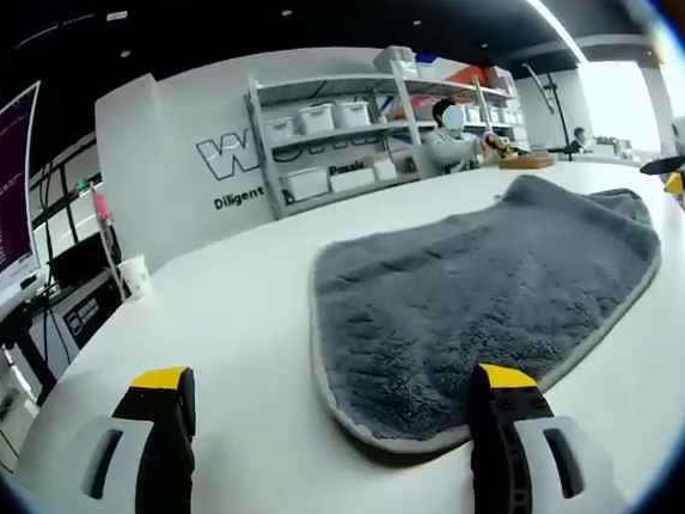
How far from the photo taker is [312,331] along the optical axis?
0.623 feet

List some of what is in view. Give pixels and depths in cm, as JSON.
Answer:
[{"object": "white table", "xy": [231, 331], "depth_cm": 22.5}, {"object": "grey towel", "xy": [488, 295], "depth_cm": 16.8}]

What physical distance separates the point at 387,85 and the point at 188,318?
3114 millimetres

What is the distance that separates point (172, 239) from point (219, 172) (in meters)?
0.83

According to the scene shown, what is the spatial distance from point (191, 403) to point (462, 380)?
0.13 meters

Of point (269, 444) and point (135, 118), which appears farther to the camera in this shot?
point (135, 118)

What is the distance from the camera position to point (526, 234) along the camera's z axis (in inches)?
9.67

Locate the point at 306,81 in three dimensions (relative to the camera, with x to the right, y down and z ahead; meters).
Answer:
(-0.306, -1.587, 1.884)

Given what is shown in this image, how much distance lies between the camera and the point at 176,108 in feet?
6.17

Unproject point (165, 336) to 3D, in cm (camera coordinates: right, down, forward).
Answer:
(-20.9, 9.5, 23.7)

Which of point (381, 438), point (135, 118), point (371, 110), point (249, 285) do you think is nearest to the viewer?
point (381, 438)

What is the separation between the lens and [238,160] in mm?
2320

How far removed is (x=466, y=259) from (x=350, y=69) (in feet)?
10.90

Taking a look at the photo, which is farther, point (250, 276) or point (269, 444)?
point (250, 276)

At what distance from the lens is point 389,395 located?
113 mm

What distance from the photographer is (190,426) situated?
2.65 inches

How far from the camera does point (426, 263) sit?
0.25 metres

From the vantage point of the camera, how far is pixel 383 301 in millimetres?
202
